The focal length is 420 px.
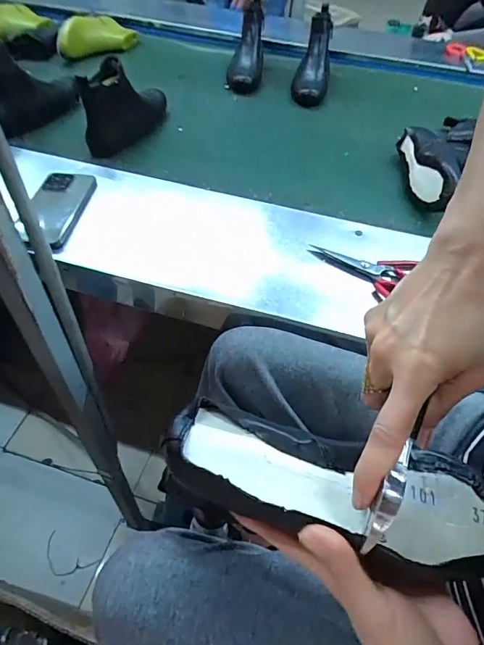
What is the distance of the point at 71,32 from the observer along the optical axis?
103.0 cm

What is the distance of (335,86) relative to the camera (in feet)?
3.60

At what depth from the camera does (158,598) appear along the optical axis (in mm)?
332

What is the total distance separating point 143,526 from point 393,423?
3.336ft

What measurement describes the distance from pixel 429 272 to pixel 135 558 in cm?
33.0

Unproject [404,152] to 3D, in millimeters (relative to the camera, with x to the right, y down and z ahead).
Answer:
(316, -330, 809)

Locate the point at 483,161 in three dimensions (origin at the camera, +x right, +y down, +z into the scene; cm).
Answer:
(15.2, -10.1, 26.3)

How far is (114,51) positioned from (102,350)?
80.7 cm

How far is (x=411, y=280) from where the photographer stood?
0.26 meters

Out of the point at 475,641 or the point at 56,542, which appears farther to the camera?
the point at 56,542

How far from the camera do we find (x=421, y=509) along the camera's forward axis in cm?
26.8

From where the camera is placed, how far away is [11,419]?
1.23m

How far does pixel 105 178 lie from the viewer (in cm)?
69.0

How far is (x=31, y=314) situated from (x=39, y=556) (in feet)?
2.91

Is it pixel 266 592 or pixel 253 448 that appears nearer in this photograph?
pixel 253 448

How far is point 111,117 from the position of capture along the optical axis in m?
0.76

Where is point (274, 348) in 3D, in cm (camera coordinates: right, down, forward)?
(3.8, 3.1, 48.8)

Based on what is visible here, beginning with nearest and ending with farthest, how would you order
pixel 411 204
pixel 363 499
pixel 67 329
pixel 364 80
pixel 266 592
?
pixel 363 499 < pixel 266 592 < pixel 67 329 < pixel 411 204 < pixel 364 80

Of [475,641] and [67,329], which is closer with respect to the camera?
[475,641]

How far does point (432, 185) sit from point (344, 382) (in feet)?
1.37

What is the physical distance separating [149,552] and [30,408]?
40.68 inches

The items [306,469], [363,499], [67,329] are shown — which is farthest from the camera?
[67,329]

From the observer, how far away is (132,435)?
116.6 centimetres
